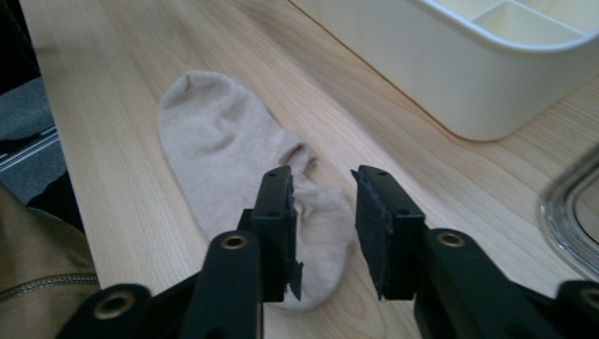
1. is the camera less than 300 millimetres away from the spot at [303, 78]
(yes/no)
yes
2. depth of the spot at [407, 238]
7.2 centimetres
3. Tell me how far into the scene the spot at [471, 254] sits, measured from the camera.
6.2 centimetres
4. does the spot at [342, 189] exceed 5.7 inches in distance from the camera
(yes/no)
yes
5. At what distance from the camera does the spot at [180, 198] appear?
20.5 centimetres
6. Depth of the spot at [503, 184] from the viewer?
17.4 centimetres
